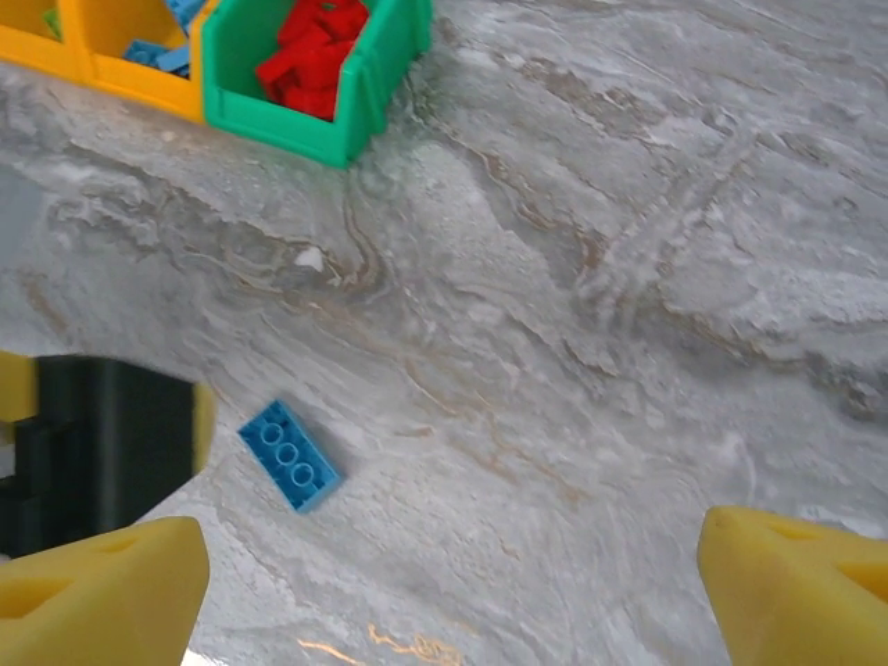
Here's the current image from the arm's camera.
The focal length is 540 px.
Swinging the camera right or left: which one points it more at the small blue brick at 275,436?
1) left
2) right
1
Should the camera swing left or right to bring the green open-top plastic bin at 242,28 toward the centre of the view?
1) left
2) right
1
